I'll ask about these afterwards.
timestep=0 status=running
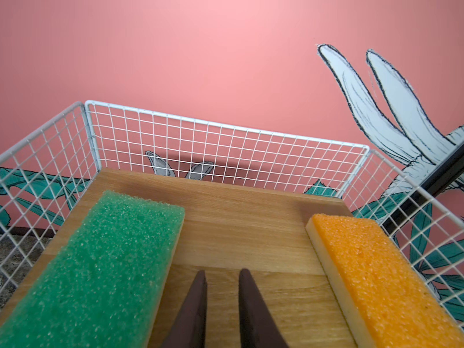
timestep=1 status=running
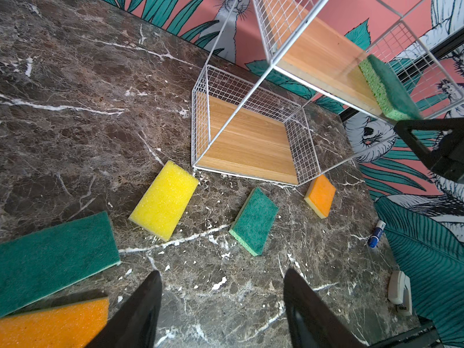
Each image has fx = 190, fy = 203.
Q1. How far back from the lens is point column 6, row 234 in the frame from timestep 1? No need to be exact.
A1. Point column 6, row 234 in the frame from timestep 1 lies at roughly 22 cm from the camera.

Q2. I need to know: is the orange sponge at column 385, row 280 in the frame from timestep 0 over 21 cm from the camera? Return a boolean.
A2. False

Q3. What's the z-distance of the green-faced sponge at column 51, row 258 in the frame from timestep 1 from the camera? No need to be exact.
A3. The distance between the lens and the green-faced sponge at column 51, row 258 in the frame from timestep 1 is 22 cm.

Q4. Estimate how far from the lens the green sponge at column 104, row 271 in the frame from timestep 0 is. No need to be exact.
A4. Seen from the camera, the green sponge at column 104, row 271 in the frame from timestep 0 lies at a depth of 11 cm.

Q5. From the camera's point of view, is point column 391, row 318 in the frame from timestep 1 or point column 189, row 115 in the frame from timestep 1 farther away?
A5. Seen from the camera, of point column 189, row 115 in the frame from timestep 1 and point column 391, row 318 in the frame from timestep 1 the further one is point column 391, row 318 in the frame from timestep 1.

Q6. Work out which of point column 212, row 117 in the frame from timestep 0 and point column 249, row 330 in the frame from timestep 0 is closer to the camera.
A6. Between point column 212, row 117 in the frame from timestep 0 and point column 249, row 330 in the frame from timestep 0, the one that comes first in depth is point column 249, row 330 in the frame from timestep 0.

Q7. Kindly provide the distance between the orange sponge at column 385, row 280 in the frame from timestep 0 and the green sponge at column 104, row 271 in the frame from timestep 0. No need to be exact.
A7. The estimated distance from the green sponge at column 104, row 271 in the frame from timestep 0 to the orange sponge at column 385, row 280 in the frame from timestep 0 is 20 cm.

